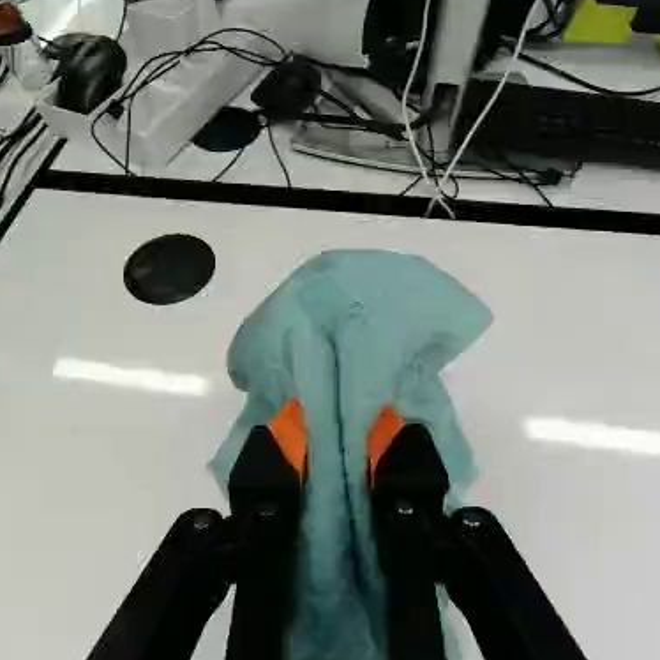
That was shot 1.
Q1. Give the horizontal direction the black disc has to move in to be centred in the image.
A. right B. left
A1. A

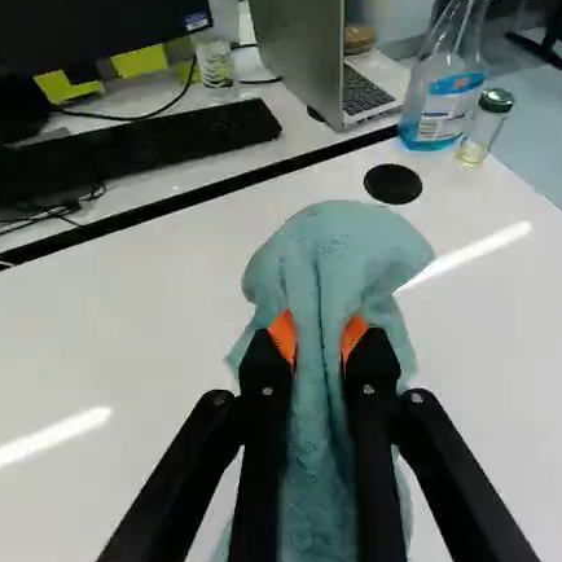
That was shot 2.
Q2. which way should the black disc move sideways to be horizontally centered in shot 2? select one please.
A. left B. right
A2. A

